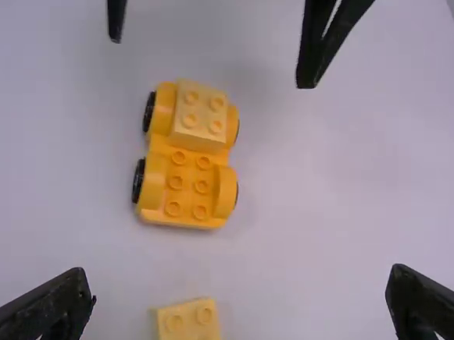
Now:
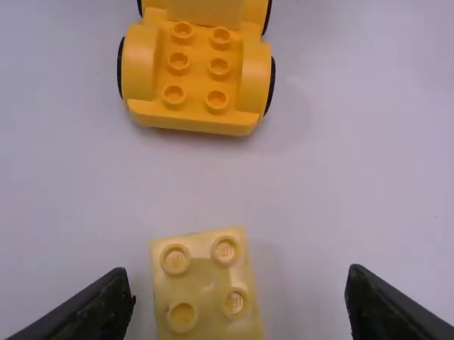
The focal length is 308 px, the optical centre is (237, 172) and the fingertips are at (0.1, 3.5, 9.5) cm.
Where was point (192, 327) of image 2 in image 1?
out of view
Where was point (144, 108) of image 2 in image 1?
[153, 216]
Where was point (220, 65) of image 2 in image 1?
[203, 185]
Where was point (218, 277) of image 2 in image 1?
[200, 332]
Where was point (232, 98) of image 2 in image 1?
[209, 209]
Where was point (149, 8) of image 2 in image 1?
[156, 134]
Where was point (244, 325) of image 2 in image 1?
out of view
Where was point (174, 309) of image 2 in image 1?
out of view
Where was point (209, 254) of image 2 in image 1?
[194, 318]
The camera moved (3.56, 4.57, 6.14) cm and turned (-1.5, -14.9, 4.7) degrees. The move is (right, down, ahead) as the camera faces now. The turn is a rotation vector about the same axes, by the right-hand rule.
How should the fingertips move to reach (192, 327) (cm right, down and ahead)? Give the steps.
Same point in image 1: out of view, so can't triangulate
Depth by eye ≈ 9.0 cm
Right of the camera = (x - centre x) × depth / focal length = (192 - 237) × 9.0 / 308 = -1.3 cm
Down from the camera = (y - centre y) × depth / focal length = (327 - 172) × 9.0 / 308 = 4.5 cm
From the fingertips = (right, down, depth) - fingertips = (-1.3, 4.5, 9.0) - (0.1, 3.5, 9.5) = (-1.4, 1.0, -0.5) cm
Between the fingers? yes
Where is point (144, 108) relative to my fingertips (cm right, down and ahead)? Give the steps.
Same point in image 1: (153, 216)
Lens distortion: small
Without the rotation = (153, 216) rotated by (1.5, 14.9, -4.7) degrees = (239, 210)
Shift in y = 210 - 108 = 102 px
Pixels from centre = 210 - 172 = 38 px
Depth = (focal length × move down - pixels from centre × move ahead) / shift = (308 × 4.57 - 38 × 6.14) / 102 = (1407.56 - 233.32) / 102 = 1174.24 / 102 = 11.5 cm
Right of the camera = (x - centre x) × depth / focal length = (144 - 237) × 11.5 / 308 = -3.5 cm
Down from the camera = (y - centre y) × depth / focal length = (108 - 172) × 11.5 / 308 = -2.4 cm
From the fingertips = (right, down, depth) - fingertips = (-3.5, -2.4, 11.5) - (0.1, 3.5, 9.5) = (-3.6, -5.9, 2.0) cm
Between the fingers? no
